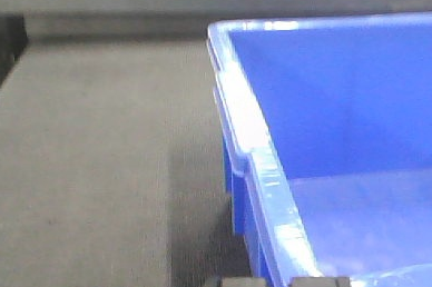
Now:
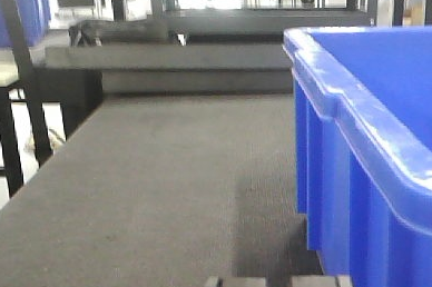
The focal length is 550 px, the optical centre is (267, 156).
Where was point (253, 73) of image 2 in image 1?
[183, 19]
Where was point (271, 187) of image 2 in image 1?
[201, 158]
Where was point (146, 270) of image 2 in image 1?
[88, 257]
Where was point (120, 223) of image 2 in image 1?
[59, 203]
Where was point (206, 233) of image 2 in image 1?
[142, 213]
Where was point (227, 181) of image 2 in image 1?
[160, 152]
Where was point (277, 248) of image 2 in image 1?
[207, 229]
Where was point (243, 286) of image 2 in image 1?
on the gripper
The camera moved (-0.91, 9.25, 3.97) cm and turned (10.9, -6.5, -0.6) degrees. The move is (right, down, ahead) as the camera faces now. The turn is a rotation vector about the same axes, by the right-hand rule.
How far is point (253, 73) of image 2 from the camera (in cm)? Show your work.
In image 1: (183, 19)
Lens distortion: small
Without the rotation = (183, 19) rotated by (-10.9, 6.5, 0.6) degrees = (249, 127)
Parallax in y = 127 − 73 = 54 px
Pixels from centre = 127 − 156 = -29 px
Depth = (focal length × move down − pixels from centre × move ahead) ÷ parallax = (550 × 9.25 − (-29) × 3.97) ÷ 54 = (5087.5 − (-115.13)) ÷ 54 = 5202.63 ÷ 54 = 96.3 cm
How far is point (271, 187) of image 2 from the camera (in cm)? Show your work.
In image 1: (201, 158)
Lens distortion: small
Without the rotation = (201, 158) rotated by (-10.9, 6.5, 0.6) degrees = (263, 263)
Parallax in y = 263 − 187 = 76 px
Pixels from centre = 263 − 156 = 107 px
Depth = (focal length × move down − pixels from centre × move ahead) ÷ parallax = (550 × 9.25 − 107 × 3.97) ÷ 76 = (5087.5 − 424.79) ÷ 76 = 4662.71 ÷ 76 = 61.4 cm
